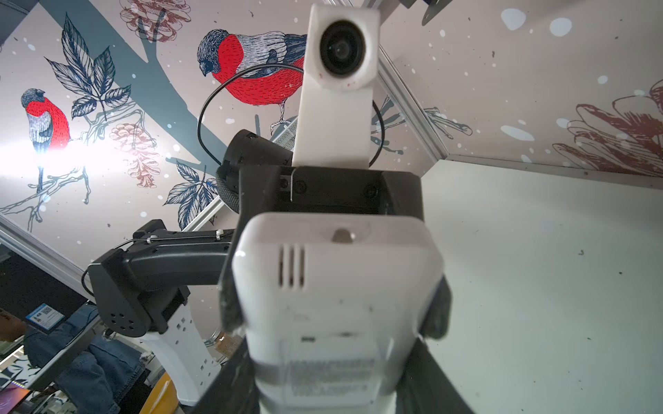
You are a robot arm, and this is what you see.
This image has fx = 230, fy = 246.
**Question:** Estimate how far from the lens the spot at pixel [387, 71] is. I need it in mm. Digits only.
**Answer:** 650

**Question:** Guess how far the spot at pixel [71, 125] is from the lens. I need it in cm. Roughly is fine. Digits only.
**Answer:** 61

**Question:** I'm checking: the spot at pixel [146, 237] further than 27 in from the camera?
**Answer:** No.

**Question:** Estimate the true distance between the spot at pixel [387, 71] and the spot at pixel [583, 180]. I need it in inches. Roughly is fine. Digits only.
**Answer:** 19

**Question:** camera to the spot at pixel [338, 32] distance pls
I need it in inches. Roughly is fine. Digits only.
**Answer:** 4

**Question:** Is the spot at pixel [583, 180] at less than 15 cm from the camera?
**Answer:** No.

